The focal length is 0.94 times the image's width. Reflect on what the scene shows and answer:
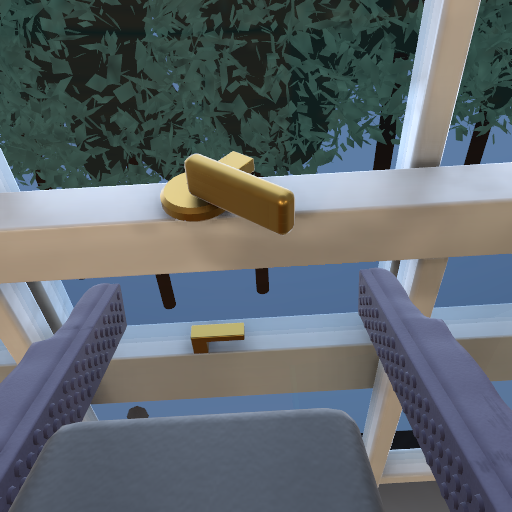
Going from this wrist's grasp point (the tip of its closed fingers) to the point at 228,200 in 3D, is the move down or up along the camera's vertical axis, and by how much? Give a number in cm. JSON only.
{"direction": "up", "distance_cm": 3.8}

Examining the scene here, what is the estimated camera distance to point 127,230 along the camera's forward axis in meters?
0.22

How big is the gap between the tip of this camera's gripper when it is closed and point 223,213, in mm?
65

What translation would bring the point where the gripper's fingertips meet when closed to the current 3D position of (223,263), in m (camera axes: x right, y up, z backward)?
(-0.011, 0.011, -0.072)

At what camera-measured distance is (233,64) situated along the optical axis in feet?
13.03

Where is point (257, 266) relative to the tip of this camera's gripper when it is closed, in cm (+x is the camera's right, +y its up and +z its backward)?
(0.6, 0.9, -7.5)

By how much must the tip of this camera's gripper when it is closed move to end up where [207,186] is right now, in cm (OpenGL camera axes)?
(-1.5, 4.4, -3.7)

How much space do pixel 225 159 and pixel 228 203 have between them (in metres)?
0.04

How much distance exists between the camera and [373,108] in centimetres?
458.9

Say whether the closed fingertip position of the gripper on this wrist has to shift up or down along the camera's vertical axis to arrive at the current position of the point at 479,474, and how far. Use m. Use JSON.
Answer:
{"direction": "down", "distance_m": 0.022}

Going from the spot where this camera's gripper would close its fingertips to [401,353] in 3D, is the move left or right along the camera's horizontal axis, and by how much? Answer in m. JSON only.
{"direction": "right", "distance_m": 0.041}

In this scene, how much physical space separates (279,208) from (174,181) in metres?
0.07

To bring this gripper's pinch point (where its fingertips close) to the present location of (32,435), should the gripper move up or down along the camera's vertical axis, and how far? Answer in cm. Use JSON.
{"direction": "down", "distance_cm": 2.2}

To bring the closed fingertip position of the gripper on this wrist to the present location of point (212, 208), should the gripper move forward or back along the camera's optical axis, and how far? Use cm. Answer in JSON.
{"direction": "forward", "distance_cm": 4.6}

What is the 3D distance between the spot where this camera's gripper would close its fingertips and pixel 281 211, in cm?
3.9

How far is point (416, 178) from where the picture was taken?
23.6 centimetres

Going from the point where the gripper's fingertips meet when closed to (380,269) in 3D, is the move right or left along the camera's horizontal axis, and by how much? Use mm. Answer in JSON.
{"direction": "right", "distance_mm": 47}

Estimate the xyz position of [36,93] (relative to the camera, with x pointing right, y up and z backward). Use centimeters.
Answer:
(-181.7, 134.5, -401.0)

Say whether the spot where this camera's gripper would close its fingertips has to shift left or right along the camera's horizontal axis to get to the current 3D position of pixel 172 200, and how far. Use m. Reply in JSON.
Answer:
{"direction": "left", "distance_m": 0.032}
